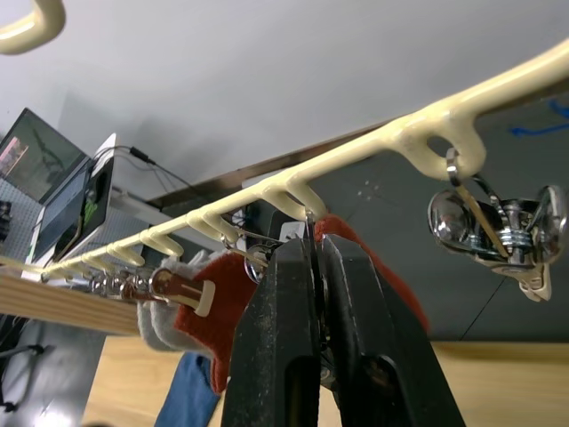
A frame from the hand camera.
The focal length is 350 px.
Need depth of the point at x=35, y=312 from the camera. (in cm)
~43.2 centimetres

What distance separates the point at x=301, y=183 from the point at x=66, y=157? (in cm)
~125.1 centimetres

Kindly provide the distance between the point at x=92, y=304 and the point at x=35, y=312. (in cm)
~7.2 centimetres

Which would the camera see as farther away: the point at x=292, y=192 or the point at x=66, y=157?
the point at x=66, y=157

